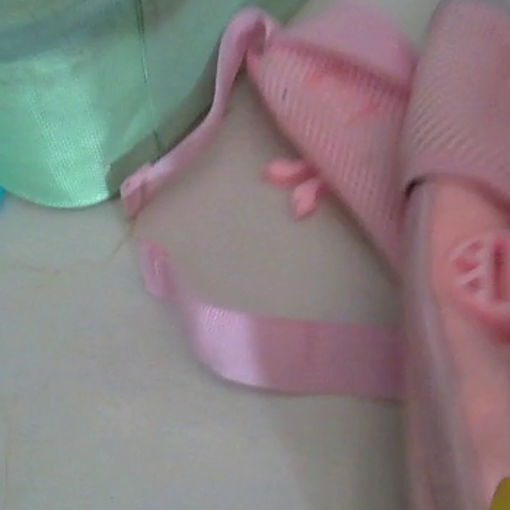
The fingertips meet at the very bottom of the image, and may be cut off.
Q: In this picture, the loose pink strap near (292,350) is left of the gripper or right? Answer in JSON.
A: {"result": "right"}
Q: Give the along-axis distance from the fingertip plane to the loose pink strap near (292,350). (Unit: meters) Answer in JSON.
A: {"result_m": 0.108}
